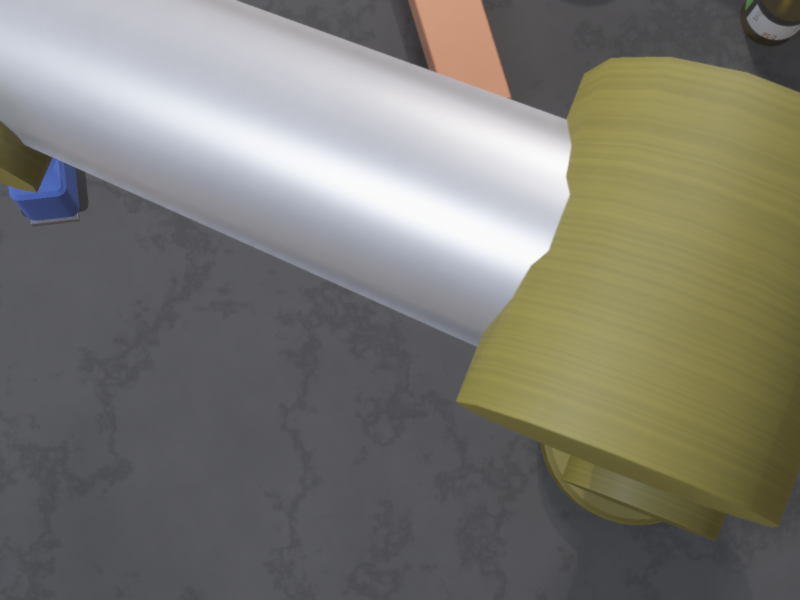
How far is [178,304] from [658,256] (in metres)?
0.617

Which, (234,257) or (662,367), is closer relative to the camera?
(662,367)

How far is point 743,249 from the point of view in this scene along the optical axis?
32.1 centimetres

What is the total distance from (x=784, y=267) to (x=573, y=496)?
54.5cm

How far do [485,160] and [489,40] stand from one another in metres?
0.541

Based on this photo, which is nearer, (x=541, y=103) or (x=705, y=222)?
(x=705, y=222)

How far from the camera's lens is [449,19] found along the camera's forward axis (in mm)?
879

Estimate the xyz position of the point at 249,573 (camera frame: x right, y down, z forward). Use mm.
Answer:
(-104, 189, 876)

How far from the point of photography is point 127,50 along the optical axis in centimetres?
40.0

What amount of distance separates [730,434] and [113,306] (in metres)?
0.647

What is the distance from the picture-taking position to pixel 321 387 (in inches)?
35.07

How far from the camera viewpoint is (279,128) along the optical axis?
1.238 feet

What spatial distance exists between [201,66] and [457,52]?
50.5 cm

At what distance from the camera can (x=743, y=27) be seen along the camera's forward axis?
91.8cm

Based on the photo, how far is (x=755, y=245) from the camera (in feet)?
1.054

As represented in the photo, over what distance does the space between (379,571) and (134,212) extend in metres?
0.308

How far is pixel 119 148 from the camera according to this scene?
1.338 ft

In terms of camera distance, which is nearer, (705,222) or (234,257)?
(705,222)

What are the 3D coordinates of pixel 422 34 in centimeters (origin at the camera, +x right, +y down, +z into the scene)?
(1.6, -18.7, 89.3)

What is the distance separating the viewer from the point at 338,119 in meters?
0.372

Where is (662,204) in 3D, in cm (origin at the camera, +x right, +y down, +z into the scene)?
(6.8, -2.5, 32.6)
